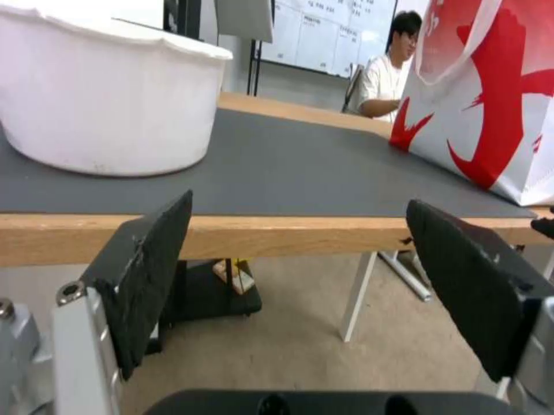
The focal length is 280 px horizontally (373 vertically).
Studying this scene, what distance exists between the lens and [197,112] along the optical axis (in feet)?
0.887

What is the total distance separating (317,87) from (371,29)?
2.557 feet

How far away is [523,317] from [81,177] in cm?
29.2

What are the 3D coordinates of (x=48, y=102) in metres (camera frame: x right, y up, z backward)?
(-0.179, 0.062, -0.215)

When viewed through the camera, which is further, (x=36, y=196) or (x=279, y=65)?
(x=279, y=65)

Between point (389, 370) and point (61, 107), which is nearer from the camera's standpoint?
point (61, 107)

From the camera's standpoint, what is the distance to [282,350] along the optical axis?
1.205 metres

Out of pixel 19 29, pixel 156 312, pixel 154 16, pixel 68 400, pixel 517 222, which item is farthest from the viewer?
pixel 154 16

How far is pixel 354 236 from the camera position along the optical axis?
0.281 m

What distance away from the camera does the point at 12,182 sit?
21.1 cm

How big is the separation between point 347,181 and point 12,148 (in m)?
0.363

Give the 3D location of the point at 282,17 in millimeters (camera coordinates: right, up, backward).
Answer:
(61, 1447, -2801)

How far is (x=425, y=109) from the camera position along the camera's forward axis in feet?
1.861

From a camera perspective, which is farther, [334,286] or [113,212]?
[334,286]

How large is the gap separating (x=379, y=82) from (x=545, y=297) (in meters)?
2.453

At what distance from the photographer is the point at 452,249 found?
98 mm

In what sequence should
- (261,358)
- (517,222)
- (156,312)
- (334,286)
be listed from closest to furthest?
(156,312) < (517,222) < (261,358) < (334,286)

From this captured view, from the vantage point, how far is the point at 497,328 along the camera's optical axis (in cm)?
8.1

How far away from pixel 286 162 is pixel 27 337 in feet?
1.101

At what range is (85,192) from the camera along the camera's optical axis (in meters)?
0.222

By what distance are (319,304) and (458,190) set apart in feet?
3.650

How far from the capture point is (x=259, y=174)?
332 millimetres

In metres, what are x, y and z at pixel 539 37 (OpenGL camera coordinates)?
(0.393, 0.191, -0.411)
